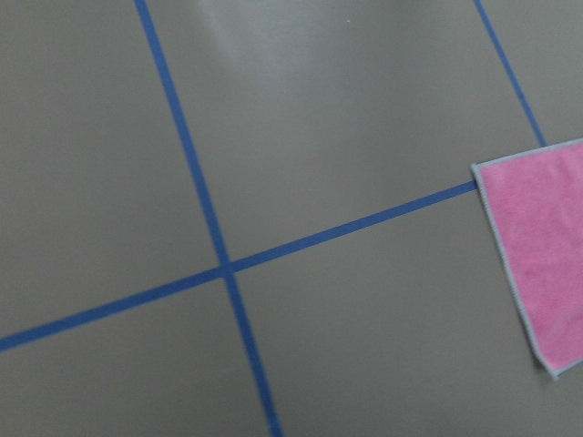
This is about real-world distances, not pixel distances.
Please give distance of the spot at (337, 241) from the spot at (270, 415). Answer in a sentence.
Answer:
The distance is about 16.6 cm.
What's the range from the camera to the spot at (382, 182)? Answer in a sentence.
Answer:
It's roughly 43.7 cm from the lens.
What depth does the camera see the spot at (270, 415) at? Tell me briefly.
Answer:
Depth: 35.9 cm.
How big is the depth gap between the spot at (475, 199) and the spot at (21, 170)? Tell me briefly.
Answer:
11.4 cm behind.
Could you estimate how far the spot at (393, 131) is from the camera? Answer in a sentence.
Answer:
The spot at (393, 131) sits about 45.4 cm away.
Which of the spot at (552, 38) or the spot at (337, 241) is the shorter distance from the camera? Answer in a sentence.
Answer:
The spot at (337, 241) is closer to the camera.
